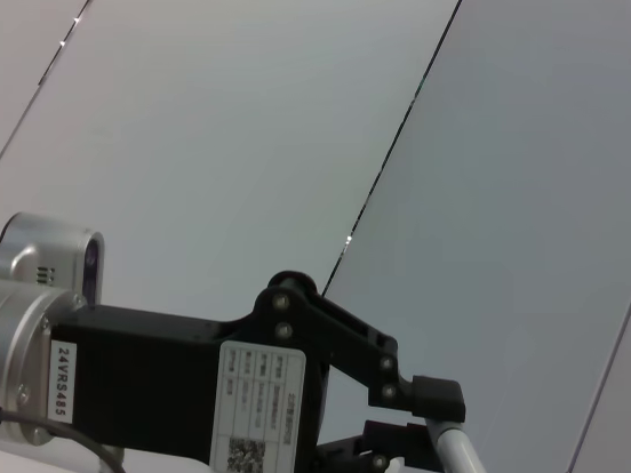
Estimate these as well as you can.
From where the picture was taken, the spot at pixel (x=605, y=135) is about 649 mm away.
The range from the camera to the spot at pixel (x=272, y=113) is 808 mm.
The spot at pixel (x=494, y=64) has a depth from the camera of 815 mm.
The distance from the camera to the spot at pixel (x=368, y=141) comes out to 878 mm.
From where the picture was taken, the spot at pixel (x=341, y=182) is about 864 mm away.
